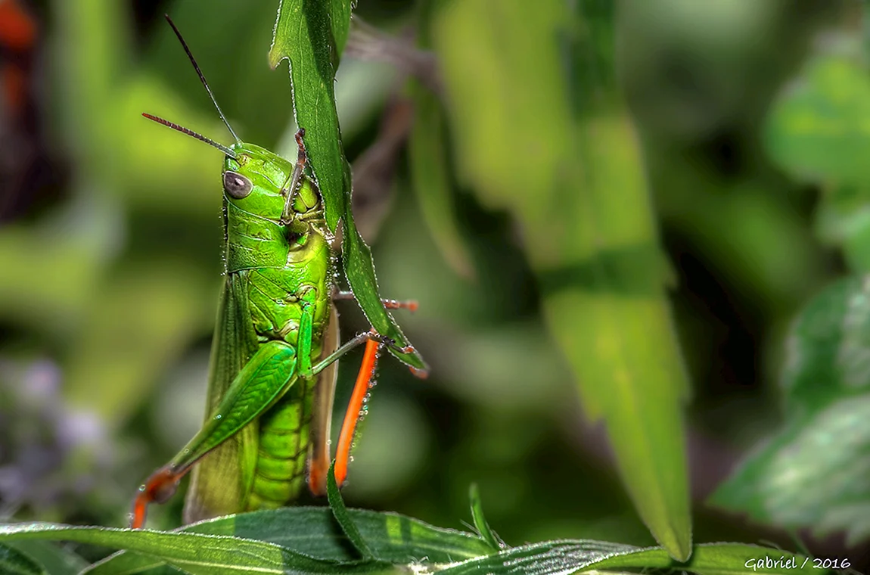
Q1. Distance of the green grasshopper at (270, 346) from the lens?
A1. 4.7 in

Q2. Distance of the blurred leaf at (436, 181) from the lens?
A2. 5.6 in

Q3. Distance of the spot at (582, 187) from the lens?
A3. 4.7 in

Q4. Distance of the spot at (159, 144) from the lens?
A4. 7.3 in

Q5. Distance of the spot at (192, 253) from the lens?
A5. 7.2 in

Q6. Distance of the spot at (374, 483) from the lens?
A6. 6.6 in

